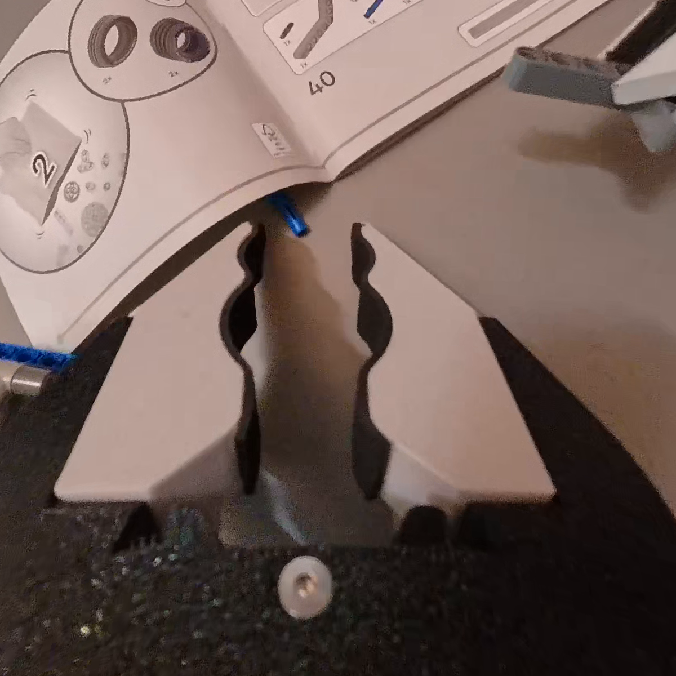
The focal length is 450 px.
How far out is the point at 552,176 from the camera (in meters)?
0.148

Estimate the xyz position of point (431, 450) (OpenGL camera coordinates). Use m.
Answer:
(0.014, -0.016, -0.073)

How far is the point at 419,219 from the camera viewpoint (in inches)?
5.92

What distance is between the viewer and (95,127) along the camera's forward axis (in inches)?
5.28

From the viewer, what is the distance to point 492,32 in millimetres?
148

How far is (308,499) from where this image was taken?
14.8 cm

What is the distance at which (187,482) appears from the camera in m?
0.068

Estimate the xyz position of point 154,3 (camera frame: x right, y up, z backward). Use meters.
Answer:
(-0.063, 0.115, -0.137)

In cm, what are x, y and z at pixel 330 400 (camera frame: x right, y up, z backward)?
(-0.3, -1.8, -14.9)

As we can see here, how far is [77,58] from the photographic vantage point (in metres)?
0.135

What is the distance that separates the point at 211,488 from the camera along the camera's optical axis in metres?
0.072

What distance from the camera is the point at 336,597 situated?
2.15 inches
